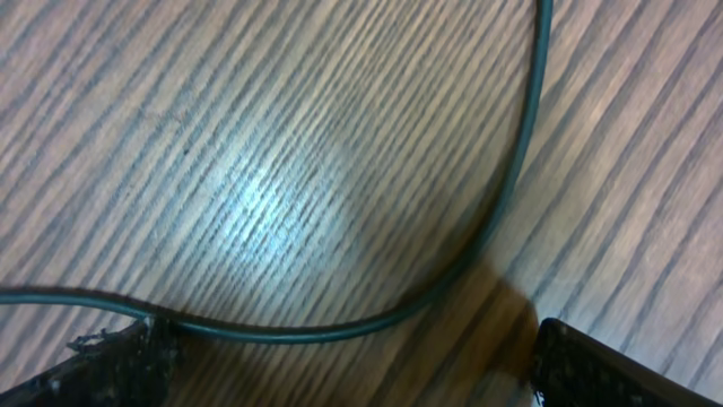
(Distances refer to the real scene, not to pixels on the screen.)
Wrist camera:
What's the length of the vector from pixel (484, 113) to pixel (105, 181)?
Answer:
10.7 cm
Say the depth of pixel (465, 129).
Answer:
10.1 cm
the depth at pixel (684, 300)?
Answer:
9.8 cm
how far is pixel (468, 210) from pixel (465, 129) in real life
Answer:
2.2 cm
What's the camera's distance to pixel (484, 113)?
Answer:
10.1 cm
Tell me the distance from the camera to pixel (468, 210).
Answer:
10.0 cm
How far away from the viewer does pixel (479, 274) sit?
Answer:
9.9 cm
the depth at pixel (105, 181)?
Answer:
10.2 cm
